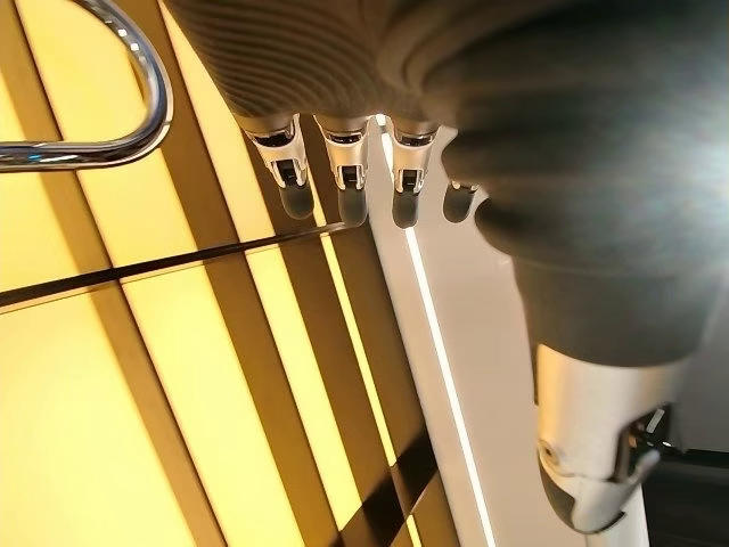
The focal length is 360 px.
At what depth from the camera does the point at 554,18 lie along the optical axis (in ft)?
0.16

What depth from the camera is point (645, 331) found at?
72 millimetres

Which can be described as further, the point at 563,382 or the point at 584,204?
the point at 563,382

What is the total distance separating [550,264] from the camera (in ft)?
0.23

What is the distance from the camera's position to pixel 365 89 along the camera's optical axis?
8.1 centimetres

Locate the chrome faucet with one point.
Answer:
(105, 150)

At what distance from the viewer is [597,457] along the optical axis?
115mm

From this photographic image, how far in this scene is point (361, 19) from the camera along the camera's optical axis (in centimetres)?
6.3

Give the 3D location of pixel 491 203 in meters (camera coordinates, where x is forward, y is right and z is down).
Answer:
(0.072, 0.024, -0.018)

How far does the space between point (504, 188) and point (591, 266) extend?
0.02m

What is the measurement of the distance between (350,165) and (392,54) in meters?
0.10

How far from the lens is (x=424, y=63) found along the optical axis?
2.43 inches

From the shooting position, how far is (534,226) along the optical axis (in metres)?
0.07

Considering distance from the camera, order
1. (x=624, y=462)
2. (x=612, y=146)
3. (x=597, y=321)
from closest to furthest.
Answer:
(x=612, y=146), (x=597, y=321), (x=624, y=462)

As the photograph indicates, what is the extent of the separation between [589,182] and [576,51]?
1.9cm

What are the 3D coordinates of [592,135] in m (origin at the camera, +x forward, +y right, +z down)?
(0.054, 0.034, -0.024)

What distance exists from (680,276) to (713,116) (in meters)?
0.03

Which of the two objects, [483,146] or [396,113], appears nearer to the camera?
[483,146]
